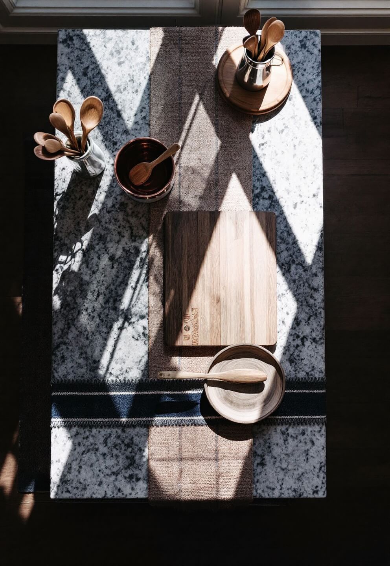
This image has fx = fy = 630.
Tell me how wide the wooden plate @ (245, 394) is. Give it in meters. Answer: 0.21 metres
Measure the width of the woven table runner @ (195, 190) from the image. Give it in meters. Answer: 0.29 metres
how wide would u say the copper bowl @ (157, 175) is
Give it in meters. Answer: 0.17 metres
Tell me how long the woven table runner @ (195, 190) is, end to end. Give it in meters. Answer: 1.29 metres
